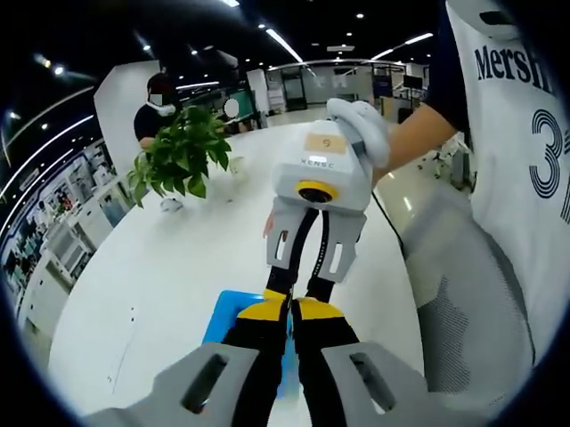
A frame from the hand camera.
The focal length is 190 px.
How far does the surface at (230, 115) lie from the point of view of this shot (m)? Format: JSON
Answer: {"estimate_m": 1.580}
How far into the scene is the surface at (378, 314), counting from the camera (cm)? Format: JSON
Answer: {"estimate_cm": 25.5}
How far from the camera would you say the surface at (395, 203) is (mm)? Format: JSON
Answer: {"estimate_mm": 1710}
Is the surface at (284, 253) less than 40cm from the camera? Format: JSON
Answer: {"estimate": true}
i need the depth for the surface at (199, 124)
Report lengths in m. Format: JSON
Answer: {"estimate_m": 0.491}
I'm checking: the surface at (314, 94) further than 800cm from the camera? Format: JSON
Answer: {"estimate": false}
